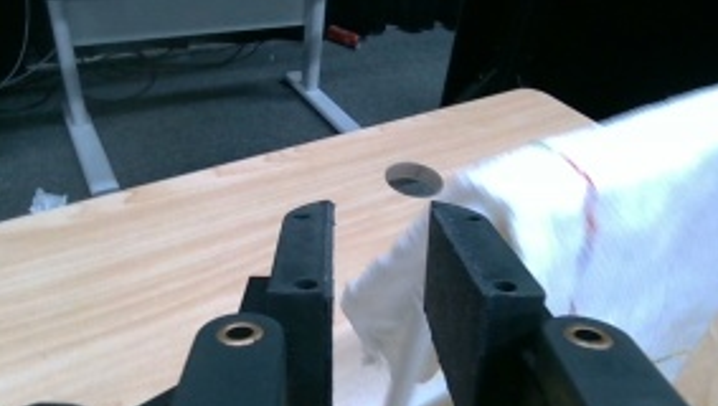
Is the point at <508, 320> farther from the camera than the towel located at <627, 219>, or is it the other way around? towel located at <627, 219>
